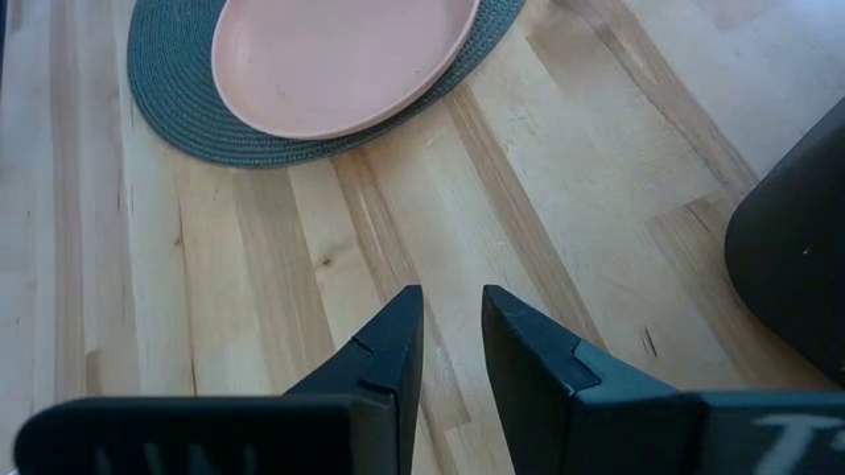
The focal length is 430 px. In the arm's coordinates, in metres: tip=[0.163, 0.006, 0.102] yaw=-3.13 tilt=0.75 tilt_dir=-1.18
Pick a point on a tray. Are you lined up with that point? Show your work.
Tray: pixel (341, 66)
Spot straight below the gripper: (518, 344)
Error right in the image ~ -0.102 m
Error up in the image ~ 0.181 m
Image right, in the arm's axes = (cos(yaw), sin(yaw)) = (cos(-3.13), sin(-3.13)) = (-1.000, -0.012)
Image up, in the arm's axes = (-sin(yaw), cos(yaw)) = (0.012, -1.000)
Move = error right * image right + error up * image up = -0.102 * (-1.000, -0.012) + 0.181 * (0.012, -1.000) = (0.104, -0.180) m
Goal = tip + move = (0.163, 0.006) + (0.104, -0.180) = (0.267, -0.174) m
Length of the move = sqrt(0.104**2 + (-0.180)**2) = 0.208 m
Lined up (within 0.02 m)? 0.208 >= 0.02, so no
